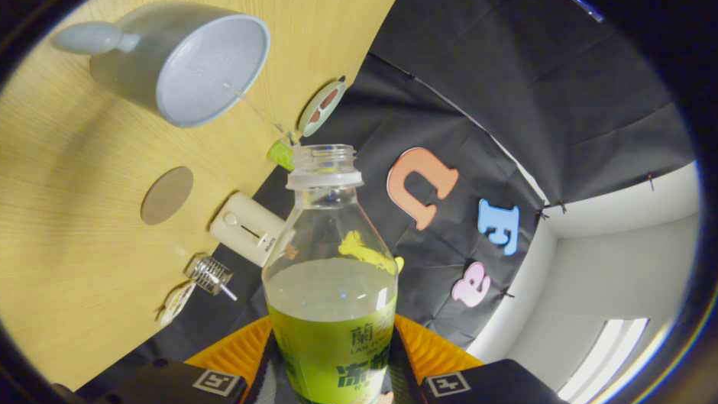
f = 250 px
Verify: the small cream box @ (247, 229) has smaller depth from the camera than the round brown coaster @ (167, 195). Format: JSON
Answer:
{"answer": false}
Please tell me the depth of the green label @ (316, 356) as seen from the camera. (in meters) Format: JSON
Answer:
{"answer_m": 0.086}
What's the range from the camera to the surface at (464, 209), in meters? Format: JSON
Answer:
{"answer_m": 1.063}
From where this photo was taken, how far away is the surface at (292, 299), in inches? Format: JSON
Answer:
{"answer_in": 3.5}
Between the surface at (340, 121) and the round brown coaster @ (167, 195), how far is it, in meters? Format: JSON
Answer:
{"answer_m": 0.714}
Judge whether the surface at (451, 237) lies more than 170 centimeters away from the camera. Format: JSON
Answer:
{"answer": false}
